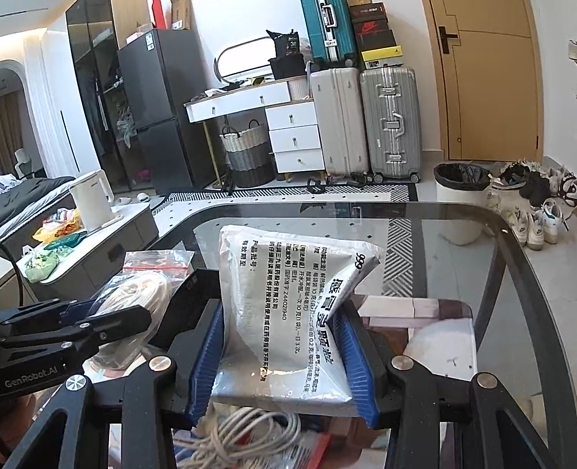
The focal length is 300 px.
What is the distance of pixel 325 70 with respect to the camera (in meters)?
1.601

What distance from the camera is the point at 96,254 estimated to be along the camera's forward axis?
2.950ft

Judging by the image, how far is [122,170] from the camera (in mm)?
2684

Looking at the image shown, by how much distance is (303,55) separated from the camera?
172.4 centimetres

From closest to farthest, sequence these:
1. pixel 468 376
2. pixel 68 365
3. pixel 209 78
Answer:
1. pixel 68 365
2. pixel 468 376
3. pixel 209 78

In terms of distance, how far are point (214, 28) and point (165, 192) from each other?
61.16 inches

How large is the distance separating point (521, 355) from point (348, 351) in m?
0.264

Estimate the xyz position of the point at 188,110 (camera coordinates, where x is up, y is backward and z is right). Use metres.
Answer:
(0.979, -2.085, -0.781)

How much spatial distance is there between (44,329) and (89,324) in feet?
0.236

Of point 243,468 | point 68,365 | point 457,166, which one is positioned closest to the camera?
point 68,365

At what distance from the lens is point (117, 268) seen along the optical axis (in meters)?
0.983

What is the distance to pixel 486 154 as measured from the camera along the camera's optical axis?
74.23 inches

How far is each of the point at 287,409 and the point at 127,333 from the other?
12.4 cm

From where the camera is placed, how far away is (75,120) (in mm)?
2469

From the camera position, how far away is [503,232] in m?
0.405

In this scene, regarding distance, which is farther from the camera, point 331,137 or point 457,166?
point 331,137

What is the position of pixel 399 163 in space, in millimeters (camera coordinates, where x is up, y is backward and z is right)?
(443, -1725, 696)

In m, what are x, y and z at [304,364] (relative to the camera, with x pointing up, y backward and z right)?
(-0.050, -0.106, 0.006)

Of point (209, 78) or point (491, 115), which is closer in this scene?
point (491, 115)

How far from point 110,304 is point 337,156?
183.1 centimetres

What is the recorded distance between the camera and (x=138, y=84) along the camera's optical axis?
2.006 m

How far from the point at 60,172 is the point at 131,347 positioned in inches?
152.39

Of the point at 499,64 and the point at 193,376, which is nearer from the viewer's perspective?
the point at 193,376
